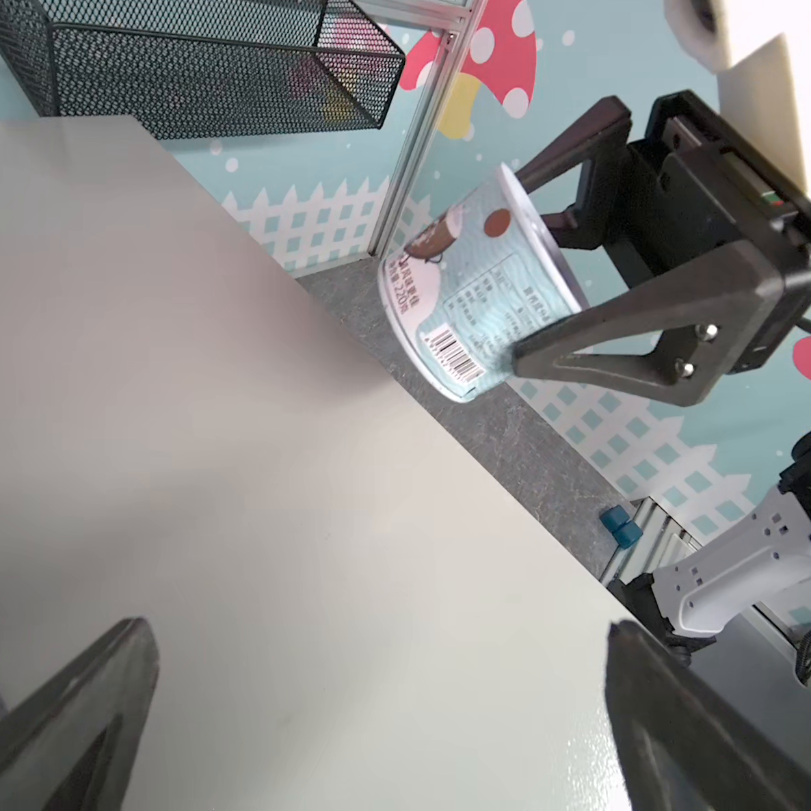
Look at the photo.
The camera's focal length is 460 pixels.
### which way in the cam pic up or down so the jaws face the light-blue can
up

### how far do the fingers have to go forward to get to the light-blue can
Report lengths in inches. Leave out the unit.
4.2

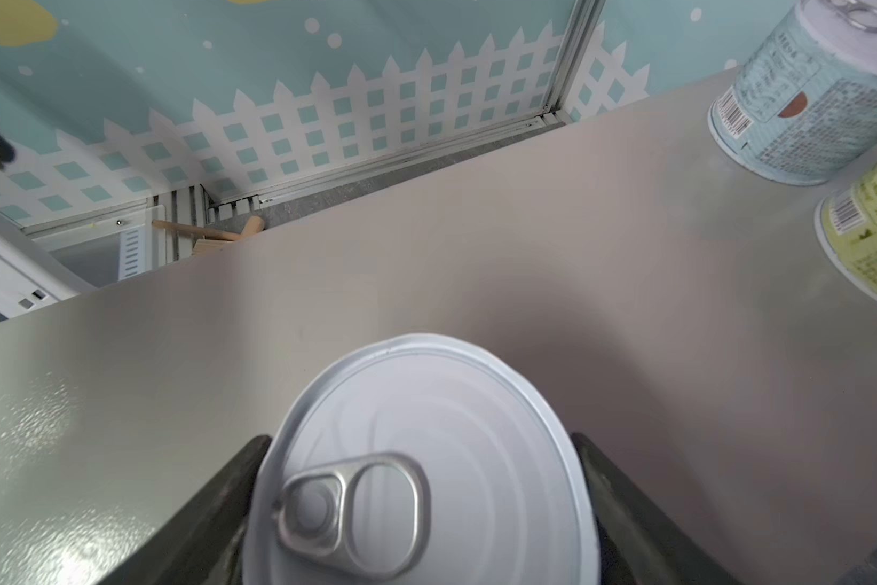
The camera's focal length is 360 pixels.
### which way in the cam pic up or down so the jaws face the can at [839, 77]
up

### how far do the fingers have to go forward to get to the can at [839, 77]
Report lengths in inches. Leave out the unit.
4.5

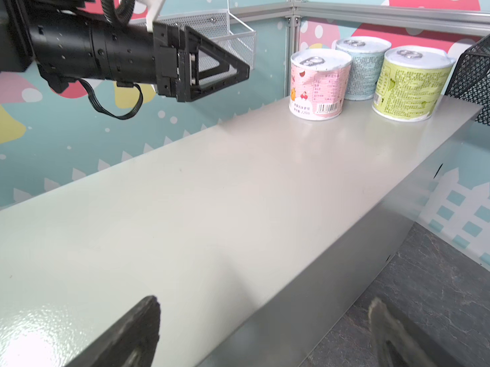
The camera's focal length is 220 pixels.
### which way in the cam pic up or down so the jaws face the light blue can
up

### how far do the fingers have to go forward to get to the light blue can
Report lengths in inches. Leave out the unit.
11.2

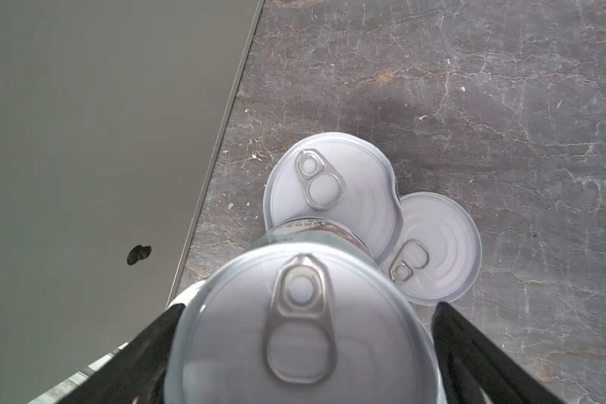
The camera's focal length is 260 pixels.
### which way in the cam pic up or down so the jaws face the top can at [331, 178]
up

### how far do the fingers have to go forward to get to the top can at [331, 178]
Report lengths in inches. Leave out the unit.
2.5

